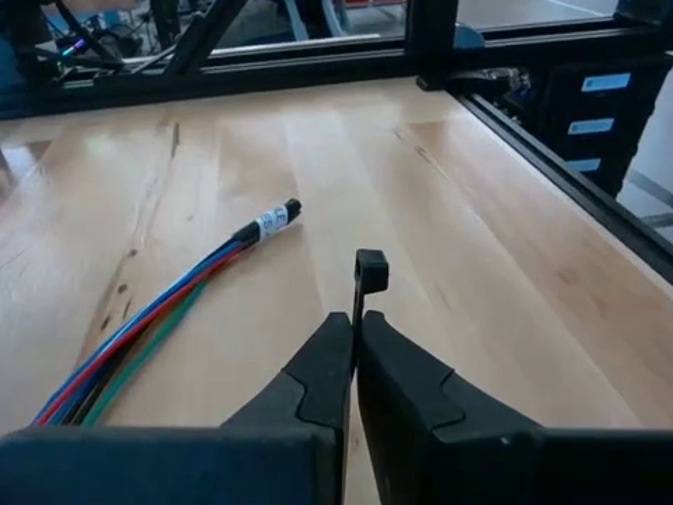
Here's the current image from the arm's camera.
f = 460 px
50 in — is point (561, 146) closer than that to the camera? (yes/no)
yes
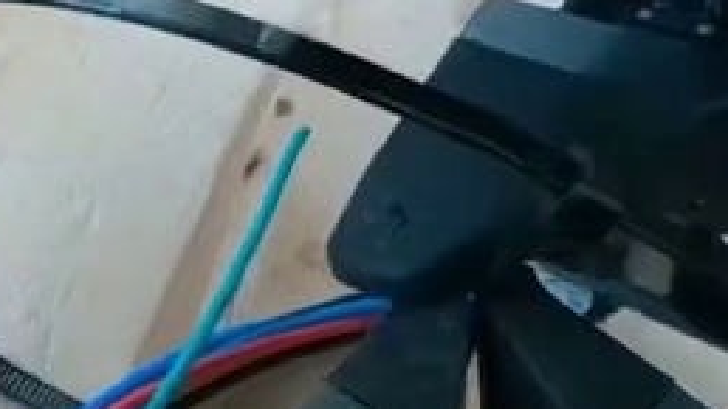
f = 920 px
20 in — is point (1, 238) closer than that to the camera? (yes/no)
yes
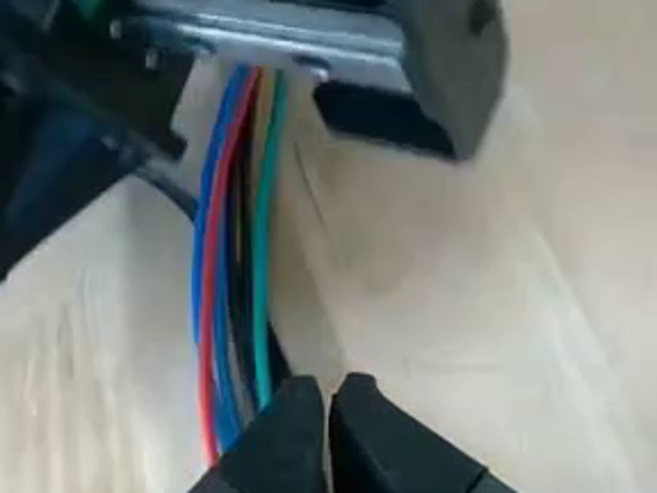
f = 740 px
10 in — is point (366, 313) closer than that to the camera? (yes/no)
yes
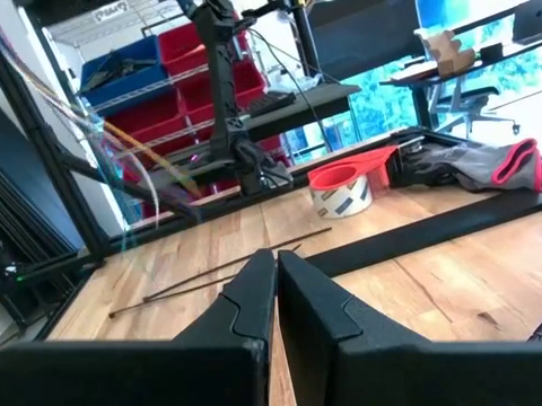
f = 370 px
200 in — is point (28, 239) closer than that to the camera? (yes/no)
yes
